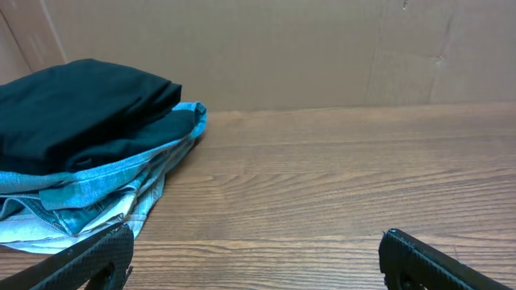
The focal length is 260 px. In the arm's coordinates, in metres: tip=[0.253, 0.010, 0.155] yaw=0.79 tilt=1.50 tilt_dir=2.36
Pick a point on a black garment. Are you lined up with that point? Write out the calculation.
Black garment: at (72, 101)
Going straight down, the gripper lands: below the image
Error right in the image ≈ -0.215 m
Error up in the image ≈ 0.217 m
Image right, in the arm's axes = (cos(yaw), sin(yaw)) = (cos(0.79), sin(0.79)) = (0.704, 0.710)
Image up, in the arm's axes = (-sin(yaw), cos(yaw)) = (-0.710, 0.704)
Move = error right × image right + error up × image up = -0.215 × (0.704, 0.710) + 0.217 × (-0.710, 0.704) = (-0.305, 0.000) m
Target = tip + move = (0.253, 0.010) + (-0.305, 0.000) = (-0.052, 0.010) m
Length of the move = √((-0.305)² + 0.000²) = 0.305 m
Lined up (within 0.02 m)? 0.305 ≥ 0.02, so no
